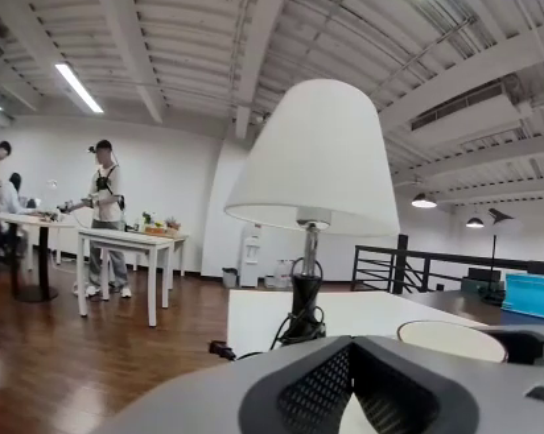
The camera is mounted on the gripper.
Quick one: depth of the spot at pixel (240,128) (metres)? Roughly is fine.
I'd say 3.36 metres.
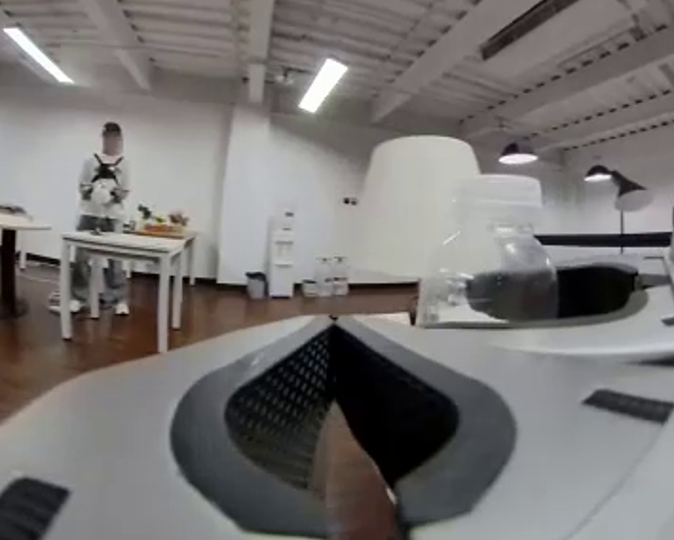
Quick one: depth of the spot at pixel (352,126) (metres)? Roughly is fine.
I'd say 3.89 metres.
